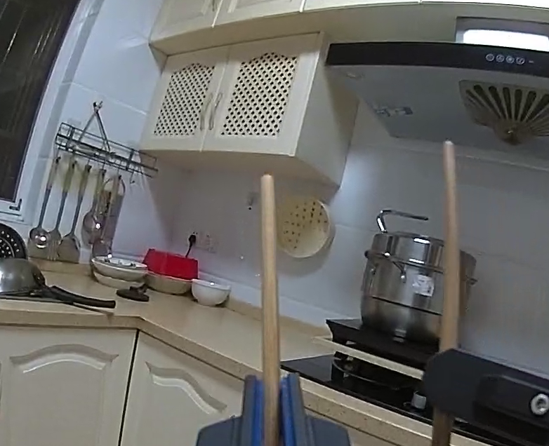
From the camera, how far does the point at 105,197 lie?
1615mm

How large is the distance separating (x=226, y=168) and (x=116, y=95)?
0.536 meters

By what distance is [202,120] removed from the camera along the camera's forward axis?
1.530m

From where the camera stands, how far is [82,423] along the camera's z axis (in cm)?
98.6

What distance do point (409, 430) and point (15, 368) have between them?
857mm

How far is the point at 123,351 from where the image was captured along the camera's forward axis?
1084 millimetres

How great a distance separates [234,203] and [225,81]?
1.676ft

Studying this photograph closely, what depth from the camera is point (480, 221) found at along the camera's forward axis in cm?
124.0

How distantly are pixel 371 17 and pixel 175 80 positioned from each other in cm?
86.9

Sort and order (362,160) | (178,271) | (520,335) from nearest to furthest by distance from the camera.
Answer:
(520,335), (362,160), (178,271)

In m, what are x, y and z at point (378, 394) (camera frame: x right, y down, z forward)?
(0.225, 0.363, 0.857)

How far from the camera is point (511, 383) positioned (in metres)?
0.098

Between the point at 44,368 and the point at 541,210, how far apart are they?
1.446 metres

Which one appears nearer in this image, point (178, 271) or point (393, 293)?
point (393, 293)

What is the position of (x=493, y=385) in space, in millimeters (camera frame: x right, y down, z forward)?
(61, 43, 101)

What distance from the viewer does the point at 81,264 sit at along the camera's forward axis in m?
1.547

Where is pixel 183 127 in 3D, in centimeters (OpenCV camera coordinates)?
(-33.8, -36.4, 158.3)

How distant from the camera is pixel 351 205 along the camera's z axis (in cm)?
148.8

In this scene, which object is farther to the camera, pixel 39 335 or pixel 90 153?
pixel 90 153

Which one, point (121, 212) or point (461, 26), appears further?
point (121, 212)

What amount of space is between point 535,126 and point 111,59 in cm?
148.3

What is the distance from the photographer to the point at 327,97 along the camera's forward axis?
1.359m

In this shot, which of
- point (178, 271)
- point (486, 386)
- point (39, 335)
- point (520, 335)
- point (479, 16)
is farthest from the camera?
point (178, 271)
